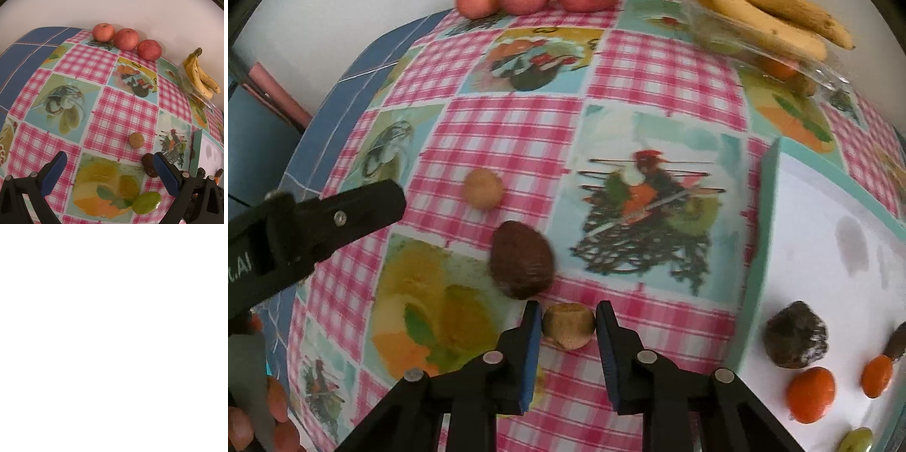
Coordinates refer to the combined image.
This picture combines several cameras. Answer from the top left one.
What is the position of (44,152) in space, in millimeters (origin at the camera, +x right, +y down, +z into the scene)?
(-105, 61, 131)

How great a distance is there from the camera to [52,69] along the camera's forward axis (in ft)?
0.645

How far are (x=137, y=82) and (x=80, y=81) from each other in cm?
12.4

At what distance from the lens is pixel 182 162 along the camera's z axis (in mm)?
181

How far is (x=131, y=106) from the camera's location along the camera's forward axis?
202 millimetres

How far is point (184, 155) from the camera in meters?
0.190

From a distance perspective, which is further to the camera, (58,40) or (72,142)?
(58,40)

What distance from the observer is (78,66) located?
21.2cm

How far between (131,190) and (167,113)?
177 mm

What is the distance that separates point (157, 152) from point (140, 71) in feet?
0.713

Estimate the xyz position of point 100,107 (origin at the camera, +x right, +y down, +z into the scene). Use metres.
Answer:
(-0.020, -0.008, 0.186)

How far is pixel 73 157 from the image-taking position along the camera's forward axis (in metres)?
0.141

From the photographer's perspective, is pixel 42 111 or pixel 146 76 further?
pixel 146 76

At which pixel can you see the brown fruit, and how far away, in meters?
(148,165), 0.140 meters

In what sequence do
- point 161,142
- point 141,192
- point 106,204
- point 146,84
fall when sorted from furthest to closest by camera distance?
point 146,84, point 161,142, point 141,192, point 106,204

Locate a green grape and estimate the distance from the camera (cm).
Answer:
(147, 202), 10.6 cm

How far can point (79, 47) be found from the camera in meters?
0.244

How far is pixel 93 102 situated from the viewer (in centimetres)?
18.7

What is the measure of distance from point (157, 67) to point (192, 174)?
31.4cm
